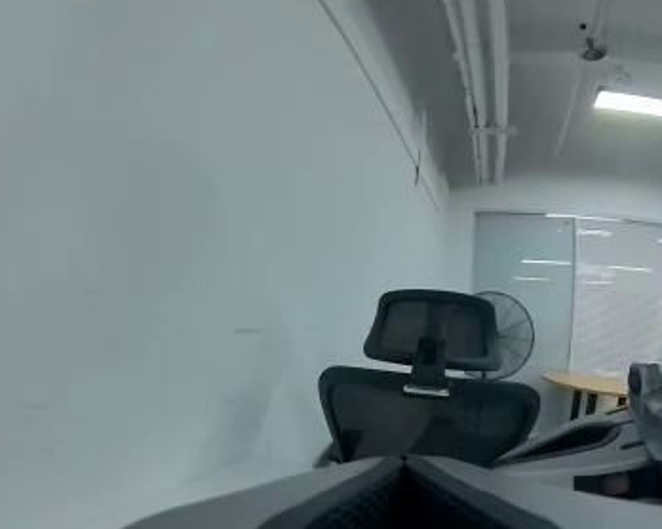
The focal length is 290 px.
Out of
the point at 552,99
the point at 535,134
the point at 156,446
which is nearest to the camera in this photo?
the point at 156,446

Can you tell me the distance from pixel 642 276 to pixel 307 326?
126.96 inches

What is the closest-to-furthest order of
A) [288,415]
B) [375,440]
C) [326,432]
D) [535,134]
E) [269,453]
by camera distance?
1. [375,440]
2. [269,453]
3. [288,415]
4. [326,432]
5. [535,134]

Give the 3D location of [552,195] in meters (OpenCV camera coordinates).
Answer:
(2.272, -0.846, 2.486)

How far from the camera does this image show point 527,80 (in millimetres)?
2219

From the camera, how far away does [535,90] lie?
7.499 feet

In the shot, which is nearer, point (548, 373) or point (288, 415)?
point (288, 415)

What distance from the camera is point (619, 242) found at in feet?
6.611

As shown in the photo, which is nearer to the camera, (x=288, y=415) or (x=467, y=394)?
(x=467, y=394)

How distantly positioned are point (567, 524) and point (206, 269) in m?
0.649

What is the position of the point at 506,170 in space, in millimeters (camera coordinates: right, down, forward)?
(1881, -1131, 2802)

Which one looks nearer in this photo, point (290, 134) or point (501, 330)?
point (290, 134)

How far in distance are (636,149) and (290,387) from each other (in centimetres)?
400.6

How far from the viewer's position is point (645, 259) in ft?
5.990

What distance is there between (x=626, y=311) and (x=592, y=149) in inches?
72.06

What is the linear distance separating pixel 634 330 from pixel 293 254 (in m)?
3.178

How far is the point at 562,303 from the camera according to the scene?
2217 mm

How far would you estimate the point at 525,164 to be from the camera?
2697mm

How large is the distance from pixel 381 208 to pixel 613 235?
2.634 m

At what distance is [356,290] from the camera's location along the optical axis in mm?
1172

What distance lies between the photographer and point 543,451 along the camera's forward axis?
0.139 meters

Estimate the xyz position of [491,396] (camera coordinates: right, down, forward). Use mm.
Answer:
(333, 275, 496)

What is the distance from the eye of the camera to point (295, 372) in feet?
2.707
